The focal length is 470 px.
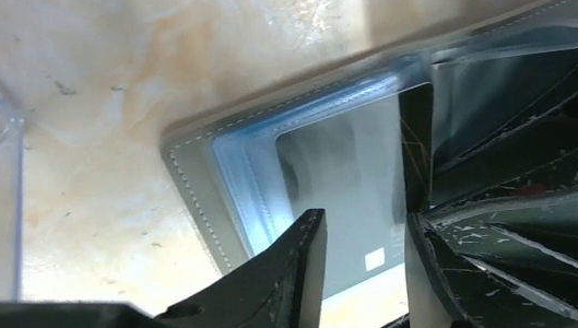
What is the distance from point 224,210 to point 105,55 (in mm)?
61

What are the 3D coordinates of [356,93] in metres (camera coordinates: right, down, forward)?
(0.022, -0.022, 0.148)

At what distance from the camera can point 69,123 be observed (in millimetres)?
127

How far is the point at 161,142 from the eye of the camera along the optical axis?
139 millimetres

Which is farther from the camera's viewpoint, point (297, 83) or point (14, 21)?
point (297, 83)

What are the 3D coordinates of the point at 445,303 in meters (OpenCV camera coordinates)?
(0.026, 0.023, 0.075)

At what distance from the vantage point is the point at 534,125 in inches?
5.83

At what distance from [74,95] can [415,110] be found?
0.100m

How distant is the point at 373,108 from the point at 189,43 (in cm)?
6.0

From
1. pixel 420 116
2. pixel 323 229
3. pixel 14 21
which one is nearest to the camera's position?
pixel 14 21

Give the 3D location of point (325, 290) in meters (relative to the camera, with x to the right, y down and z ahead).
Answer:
(0.016, 0.054, 0.201)

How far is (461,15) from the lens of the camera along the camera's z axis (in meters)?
0.149

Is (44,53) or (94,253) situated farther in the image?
(94,253)

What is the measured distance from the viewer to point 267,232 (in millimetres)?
169

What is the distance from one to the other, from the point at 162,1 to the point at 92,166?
0.049m

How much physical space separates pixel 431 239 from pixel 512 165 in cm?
6.1

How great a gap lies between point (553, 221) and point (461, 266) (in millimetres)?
53

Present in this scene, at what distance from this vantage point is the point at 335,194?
0.555 feet

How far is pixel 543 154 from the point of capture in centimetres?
14.5

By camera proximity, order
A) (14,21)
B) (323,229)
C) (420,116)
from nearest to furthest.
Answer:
(14,21), (323,229), (420,116)

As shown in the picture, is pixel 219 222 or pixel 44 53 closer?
pixel 44 53

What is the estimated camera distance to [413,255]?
11.3 cm

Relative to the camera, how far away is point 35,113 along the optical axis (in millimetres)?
123
